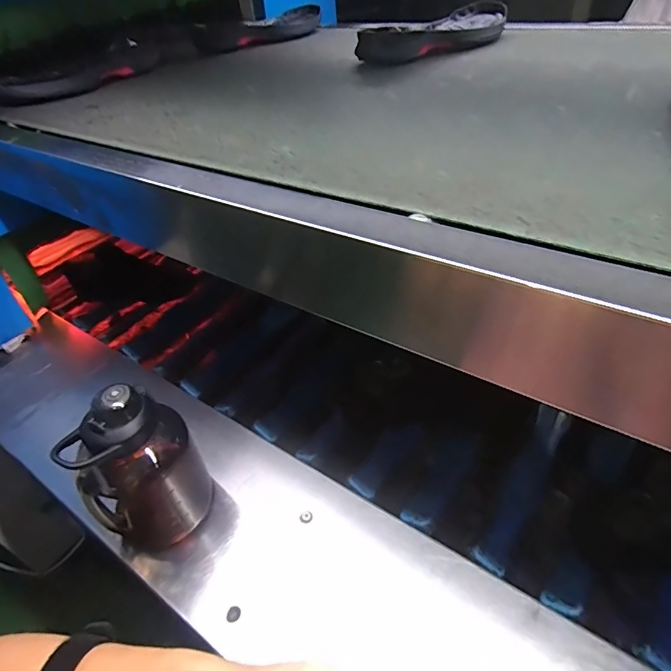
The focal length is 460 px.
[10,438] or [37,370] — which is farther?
[37,370]

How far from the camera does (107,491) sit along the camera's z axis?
1.720 ft

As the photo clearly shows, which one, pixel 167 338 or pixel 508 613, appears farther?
pixel 167 338

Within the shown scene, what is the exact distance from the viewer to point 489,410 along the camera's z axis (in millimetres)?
748

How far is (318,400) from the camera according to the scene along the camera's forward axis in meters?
0.826

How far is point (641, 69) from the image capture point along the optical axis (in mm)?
577

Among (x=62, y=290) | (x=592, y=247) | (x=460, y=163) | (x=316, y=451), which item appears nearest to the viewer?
(x=592, y=247)

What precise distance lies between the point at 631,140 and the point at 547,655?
20.37 inches

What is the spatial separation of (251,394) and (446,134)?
1.864 ft

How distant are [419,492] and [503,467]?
0.142 metres

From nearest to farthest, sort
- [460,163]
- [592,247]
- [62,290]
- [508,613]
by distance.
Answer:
[592,247] → [460,163] → [508,613] → [62,290]

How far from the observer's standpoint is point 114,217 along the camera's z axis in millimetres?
544

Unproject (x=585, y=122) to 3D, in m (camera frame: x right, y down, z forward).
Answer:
(0.263, -0.224, 0.480)

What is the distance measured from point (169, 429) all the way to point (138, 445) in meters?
0.053

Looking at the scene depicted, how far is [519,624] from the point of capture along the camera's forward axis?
1.664ft

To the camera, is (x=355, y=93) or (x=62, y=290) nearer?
(x=355, y=93)

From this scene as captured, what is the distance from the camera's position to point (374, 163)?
0.442 m

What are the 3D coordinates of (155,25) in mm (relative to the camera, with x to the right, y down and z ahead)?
(-421, -723, 1038)

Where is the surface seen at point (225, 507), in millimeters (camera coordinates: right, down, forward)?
(-155, 241, 650)

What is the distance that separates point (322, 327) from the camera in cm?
90.7

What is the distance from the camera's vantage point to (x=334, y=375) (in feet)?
2.764

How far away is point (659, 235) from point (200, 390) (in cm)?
78.0

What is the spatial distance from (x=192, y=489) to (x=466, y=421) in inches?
16.99
